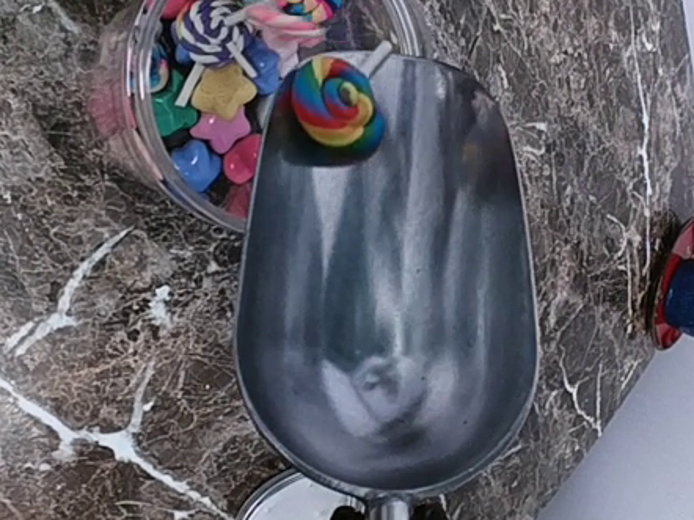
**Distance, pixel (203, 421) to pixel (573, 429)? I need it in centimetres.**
38.7 centimetres

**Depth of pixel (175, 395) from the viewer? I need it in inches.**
Looks like 9.3 inches.

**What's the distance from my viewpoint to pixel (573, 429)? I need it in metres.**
Maybe 0.483 metres.

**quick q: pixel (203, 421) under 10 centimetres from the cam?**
no

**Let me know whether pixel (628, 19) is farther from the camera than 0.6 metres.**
no

